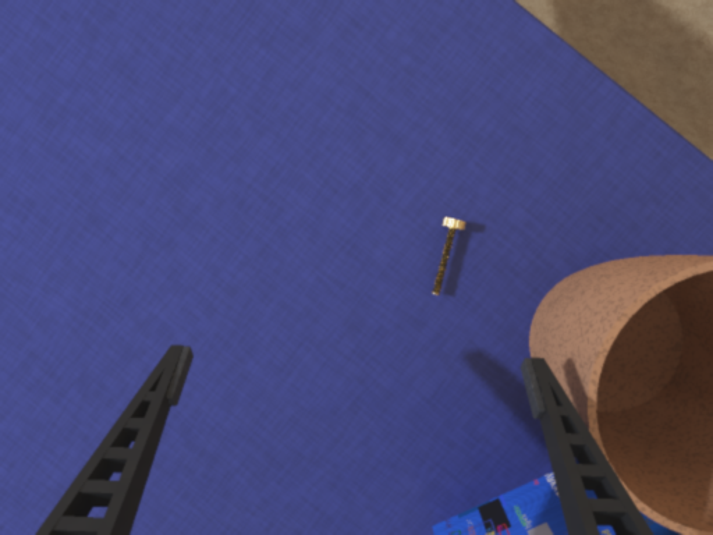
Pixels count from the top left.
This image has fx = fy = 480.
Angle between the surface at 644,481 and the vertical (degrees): 2°
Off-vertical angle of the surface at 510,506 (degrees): 0°
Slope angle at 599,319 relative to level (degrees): 90°
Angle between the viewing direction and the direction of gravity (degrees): 5°
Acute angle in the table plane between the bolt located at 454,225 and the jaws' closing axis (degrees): 78°
